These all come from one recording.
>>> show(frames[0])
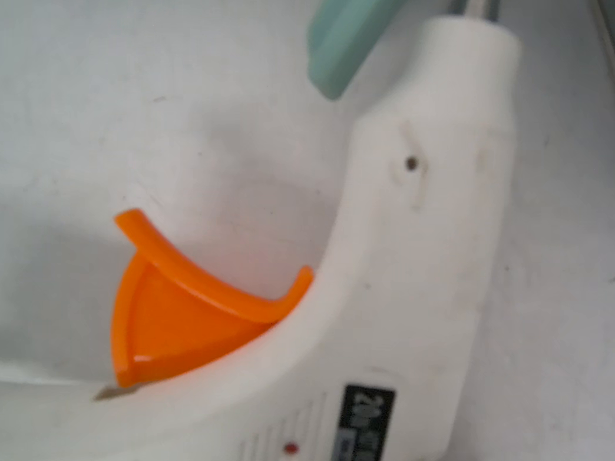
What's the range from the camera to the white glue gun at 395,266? 6.1 cm
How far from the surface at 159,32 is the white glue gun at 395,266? 6.4 cm
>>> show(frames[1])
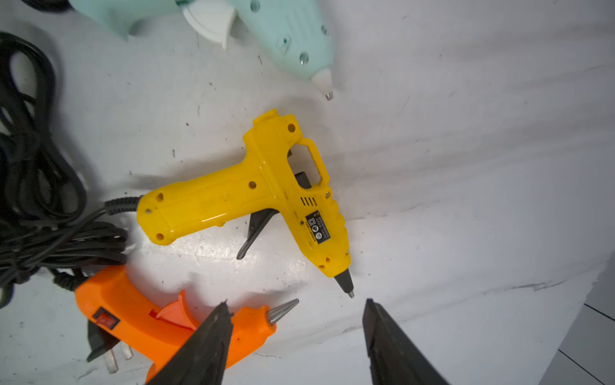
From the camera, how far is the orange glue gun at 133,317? 13.9 cm
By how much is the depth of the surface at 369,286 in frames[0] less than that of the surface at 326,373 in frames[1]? 13.1 cm
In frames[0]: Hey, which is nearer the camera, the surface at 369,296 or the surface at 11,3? the surface at 369,296
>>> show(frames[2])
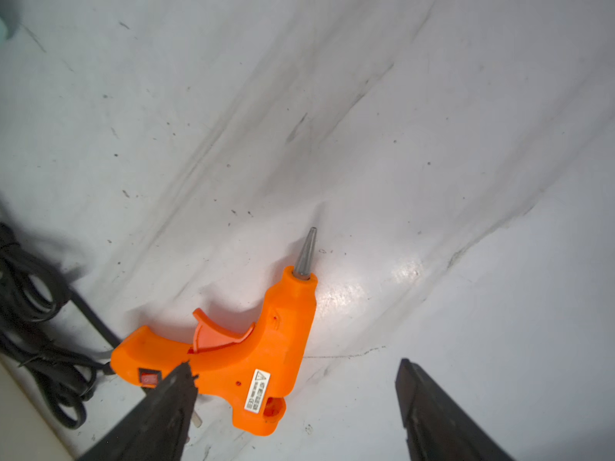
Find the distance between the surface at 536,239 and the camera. 13.9 cm
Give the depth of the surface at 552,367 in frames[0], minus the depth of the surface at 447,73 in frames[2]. -4.6 cm
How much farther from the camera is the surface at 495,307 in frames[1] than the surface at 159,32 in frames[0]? 11.0 cm
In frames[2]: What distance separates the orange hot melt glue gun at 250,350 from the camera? 13.5 cm
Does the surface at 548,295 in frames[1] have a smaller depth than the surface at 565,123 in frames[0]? no
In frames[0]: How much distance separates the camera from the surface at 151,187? 9.1 cm
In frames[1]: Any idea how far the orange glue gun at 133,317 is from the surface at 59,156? 10.4 cm
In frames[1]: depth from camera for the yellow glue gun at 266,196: 12.8 cm
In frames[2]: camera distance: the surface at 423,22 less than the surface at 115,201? yes
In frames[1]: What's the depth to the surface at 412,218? 17.0 cm
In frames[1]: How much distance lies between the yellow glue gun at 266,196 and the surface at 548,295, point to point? 27.7 cm
